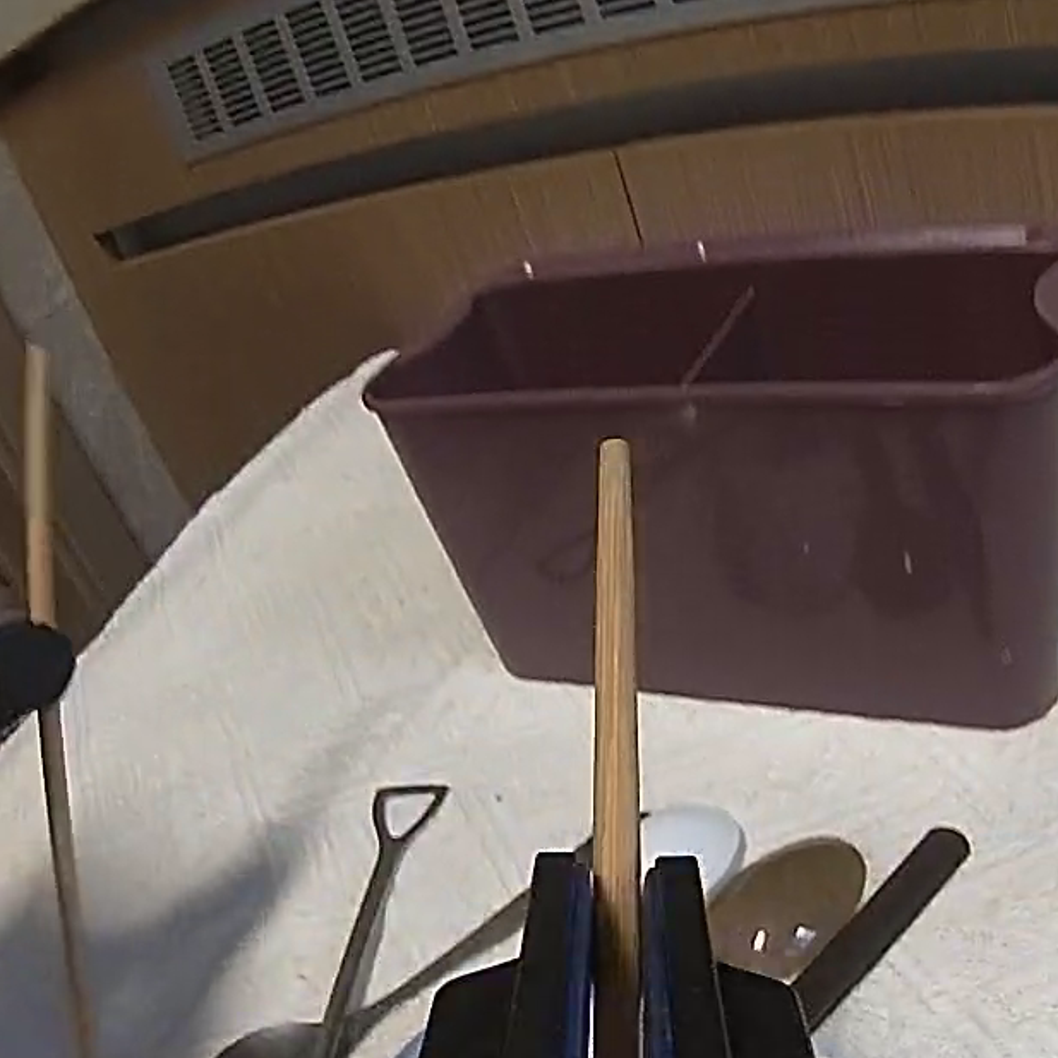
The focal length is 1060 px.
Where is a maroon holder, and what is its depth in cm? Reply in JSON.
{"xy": [844, 419], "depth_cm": 22.3}
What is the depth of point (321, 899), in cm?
29.0
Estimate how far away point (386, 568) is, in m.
0.42
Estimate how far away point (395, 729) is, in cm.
34.0
